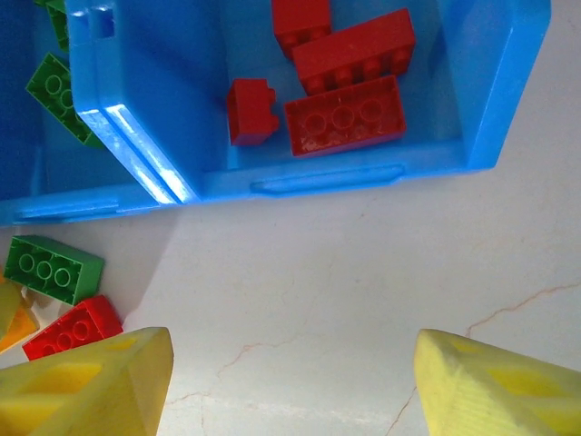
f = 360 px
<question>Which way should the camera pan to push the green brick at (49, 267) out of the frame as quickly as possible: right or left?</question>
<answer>Right.</answer>
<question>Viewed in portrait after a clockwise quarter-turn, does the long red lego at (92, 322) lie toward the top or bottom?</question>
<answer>Top.</answer>
